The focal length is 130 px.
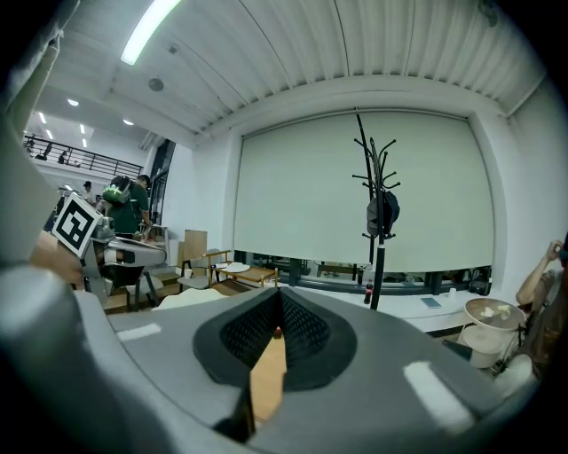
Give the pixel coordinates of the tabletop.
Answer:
(266, 380)

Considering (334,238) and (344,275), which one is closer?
(334,238)

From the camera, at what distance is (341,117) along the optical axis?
4.605 ft

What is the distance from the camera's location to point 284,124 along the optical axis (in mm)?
1710

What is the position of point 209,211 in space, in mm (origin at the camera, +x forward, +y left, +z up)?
(1894, 1071, 72)

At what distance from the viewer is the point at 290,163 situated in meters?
1.634

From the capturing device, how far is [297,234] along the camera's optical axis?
4.962 ft

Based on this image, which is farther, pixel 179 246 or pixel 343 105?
pixel 179 246

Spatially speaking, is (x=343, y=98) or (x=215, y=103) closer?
(x=343, y=98)

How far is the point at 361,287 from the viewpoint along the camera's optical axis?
1.292 m

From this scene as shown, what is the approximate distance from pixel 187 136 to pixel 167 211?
1746mm

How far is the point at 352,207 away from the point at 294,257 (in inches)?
33.09

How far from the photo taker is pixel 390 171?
3.745 ft

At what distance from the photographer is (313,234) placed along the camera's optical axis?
143.9 cm

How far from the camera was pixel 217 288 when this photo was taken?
1.214 metres

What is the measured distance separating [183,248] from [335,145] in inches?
113.11

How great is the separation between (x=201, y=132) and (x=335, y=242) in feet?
9.439

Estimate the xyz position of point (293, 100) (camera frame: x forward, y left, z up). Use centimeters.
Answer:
(137.5, -16.5, 144.7)
